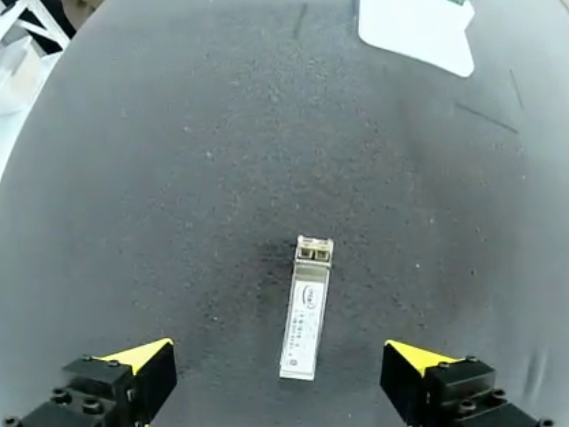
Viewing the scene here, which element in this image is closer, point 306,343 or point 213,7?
point 306,343

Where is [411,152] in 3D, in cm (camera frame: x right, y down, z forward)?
(6.3, -3.1, 13.1)

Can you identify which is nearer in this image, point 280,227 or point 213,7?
point 280,227

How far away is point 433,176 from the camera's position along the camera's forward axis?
0.421ft

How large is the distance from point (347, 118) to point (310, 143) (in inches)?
0.97

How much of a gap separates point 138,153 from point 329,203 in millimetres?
95

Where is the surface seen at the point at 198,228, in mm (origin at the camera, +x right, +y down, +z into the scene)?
(-37, 6, 119)

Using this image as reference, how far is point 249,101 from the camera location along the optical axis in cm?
13.5

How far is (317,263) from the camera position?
108 millimetres

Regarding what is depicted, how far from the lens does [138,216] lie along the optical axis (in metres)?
0.12

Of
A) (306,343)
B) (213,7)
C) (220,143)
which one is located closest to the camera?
(306,343)

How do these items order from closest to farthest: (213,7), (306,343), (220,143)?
1. (306,343)
2. (220,143)
3. (213,7)

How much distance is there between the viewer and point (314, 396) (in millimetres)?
102

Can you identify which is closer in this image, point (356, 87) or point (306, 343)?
point (306, 343)

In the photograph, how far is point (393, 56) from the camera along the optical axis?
0.15m

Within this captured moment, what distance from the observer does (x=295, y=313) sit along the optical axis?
0.341 ft

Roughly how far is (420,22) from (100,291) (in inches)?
10.07

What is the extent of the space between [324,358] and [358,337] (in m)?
0.02

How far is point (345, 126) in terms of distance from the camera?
13.3cm

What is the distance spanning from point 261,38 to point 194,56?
4.0 cm

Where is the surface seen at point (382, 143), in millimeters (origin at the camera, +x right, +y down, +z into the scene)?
(48, -34, 131)

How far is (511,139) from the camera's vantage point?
137 mm

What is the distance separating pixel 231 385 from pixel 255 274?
0.160 feet
